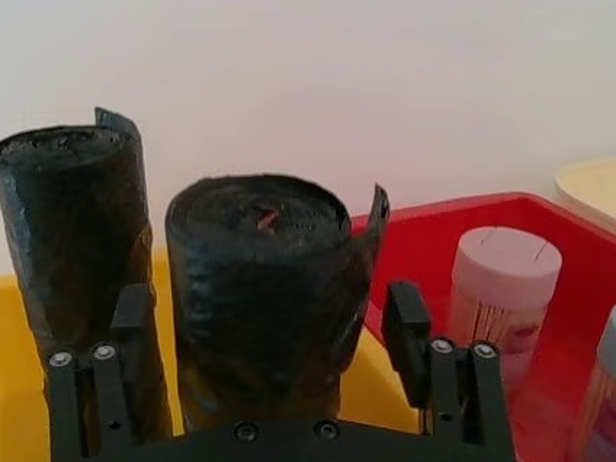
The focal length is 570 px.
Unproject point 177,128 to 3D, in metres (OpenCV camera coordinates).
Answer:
(-0.078, -0.062, 0.340)

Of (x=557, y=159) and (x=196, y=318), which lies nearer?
(x=196, y=318)

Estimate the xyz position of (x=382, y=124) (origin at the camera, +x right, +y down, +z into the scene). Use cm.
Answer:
(5.2, -7.5, 40.7)

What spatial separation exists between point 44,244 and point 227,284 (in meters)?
0.077

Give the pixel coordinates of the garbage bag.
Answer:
(266, 240)

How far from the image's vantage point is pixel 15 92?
29.1 cm

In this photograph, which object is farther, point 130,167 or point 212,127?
point 212,127

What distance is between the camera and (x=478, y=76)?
43.0 centimetres

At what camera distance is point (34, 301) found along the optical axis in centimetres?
18.0

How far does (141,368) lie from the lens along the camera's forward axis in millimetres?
152

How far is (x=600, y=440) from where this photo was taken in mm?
248

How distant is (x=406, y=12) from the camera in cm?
38.0

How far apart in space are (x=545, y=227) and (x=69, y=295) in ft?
0.988

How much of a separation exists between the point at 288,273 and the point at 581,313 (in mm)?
285

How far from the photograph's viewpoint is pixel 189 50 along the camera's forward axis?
32.7 centimetres

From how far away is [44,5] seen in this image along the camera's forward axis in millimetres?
283

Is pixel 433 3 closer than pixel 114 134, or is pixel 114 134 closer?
pixel 114 134

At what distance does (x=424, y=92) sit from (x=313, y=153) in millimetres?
95
